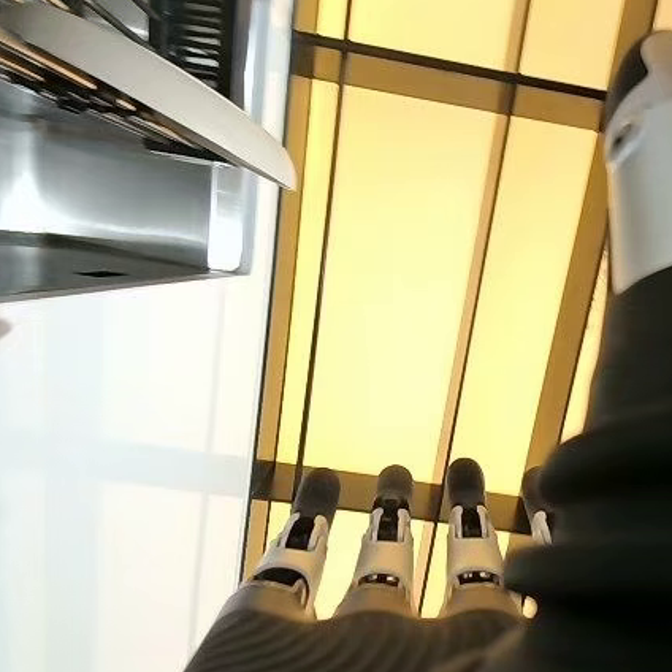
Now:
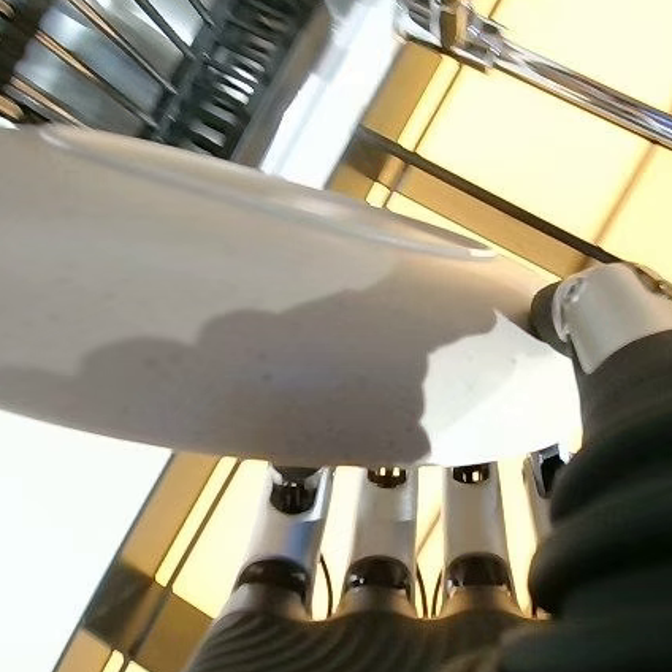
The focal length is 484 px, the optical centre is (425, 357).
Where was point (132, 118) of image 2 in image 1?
hidden
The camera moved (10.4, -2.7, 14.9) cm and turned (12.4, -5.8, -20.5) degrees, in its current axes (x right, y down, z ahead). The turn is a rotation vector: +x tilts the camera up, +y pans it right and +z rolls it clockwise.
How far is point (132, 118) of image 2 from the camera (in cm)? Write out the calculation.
Same point in image 1: hidden, so can't triangulate
Depth by eye ≈ 35.8 cm
